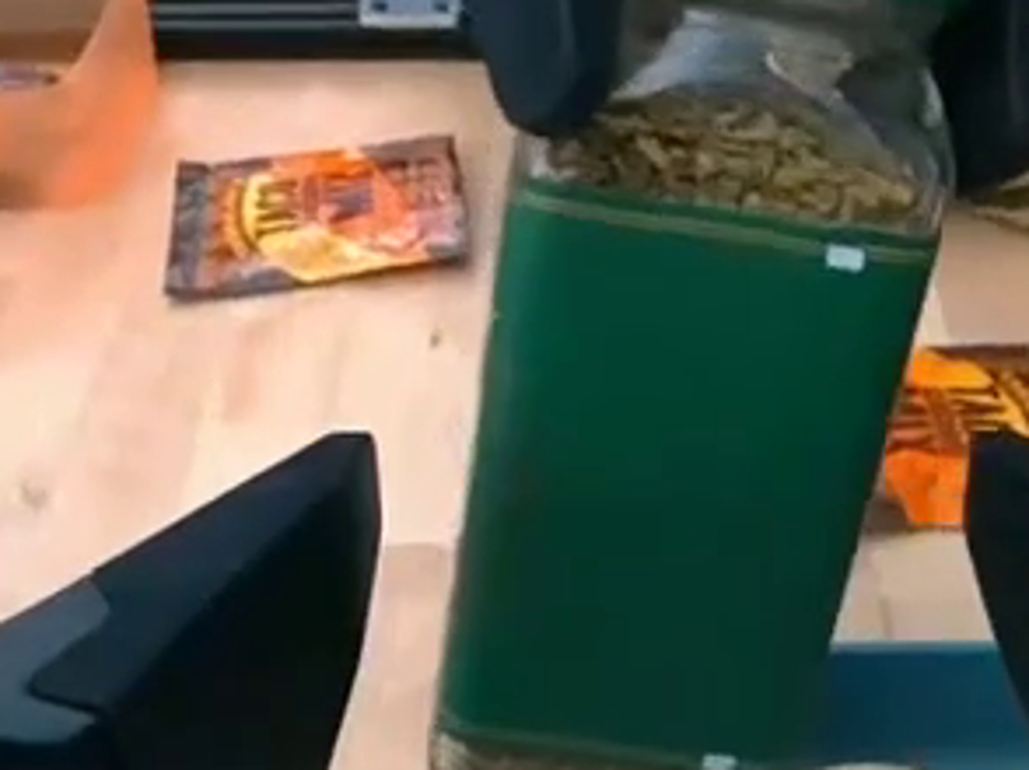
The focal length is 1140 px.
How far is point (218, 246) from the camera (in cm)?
47.7
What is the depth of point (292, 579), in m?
0.083
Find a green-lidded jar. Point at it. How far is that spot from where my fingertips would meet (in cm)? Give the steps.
Where the fingertips would meet: at (663, 499), depth: about 11.0 cm
Green-lidded jar: at (726, 222), depth: about 10.4 cm
Forward = object depth - fingertip depth = 10.4 - 11.0 = -0.6 cm
Right of the fingertips: about 0.5 cm
Down from the fingertips: about -2.6 cm
Distance = sqrt(forward^2 + right^2 + down^2) = sqrt((-0.6)^2 + 0.5^2 + (-2.6)^2) = 2.7 cm
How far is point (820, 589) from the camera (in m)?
0.115
